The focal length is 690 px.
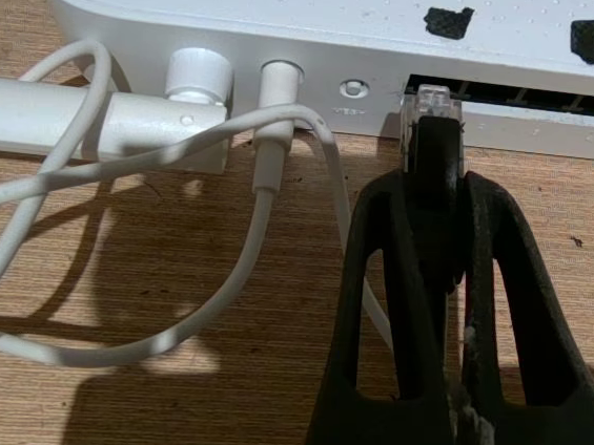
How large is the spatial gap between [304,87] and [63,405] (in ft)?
0.267

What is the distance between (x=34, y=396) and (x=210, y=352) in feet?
0.112

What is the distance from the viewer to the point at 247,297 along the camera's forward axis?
14.8 cm

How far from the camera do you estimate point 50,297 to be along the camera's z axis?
0.147 metres

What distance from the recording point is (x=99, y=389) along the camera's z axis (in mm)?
139

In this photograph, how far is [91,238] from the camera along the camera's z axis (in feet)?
0.501

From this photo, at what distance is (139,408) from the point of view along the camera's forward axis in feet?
0.452

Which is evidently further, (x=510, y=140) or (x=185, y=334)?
(x=510, y=140)

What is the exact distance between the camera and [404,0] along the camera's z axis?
141mm

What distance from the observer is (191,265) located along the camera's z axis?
0.495ft

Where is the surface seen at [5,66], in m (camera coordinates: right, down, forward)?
(-0.068, -0.037, 0.170)

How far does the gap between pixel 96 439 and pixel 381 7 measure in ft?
0.335

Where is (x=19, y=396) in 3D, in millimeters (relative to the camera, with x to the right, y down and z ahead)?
(-53, 34, 138)

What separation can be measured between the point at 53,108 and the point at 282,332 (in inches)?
2.48

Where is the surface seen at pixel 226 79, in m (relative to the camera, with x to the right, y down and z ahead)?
(-0.014, -0.030, 0.145)

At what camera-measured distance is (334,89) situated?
15.1 cm

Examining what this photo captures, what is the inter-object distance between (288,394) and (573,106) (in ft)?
0.299

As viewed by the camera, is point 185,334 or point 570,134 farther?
point 570,134

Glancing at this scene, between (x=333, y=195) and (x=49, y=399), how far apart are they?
0.070 m

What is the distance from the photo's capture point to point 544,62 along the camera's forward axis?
5.44 inches
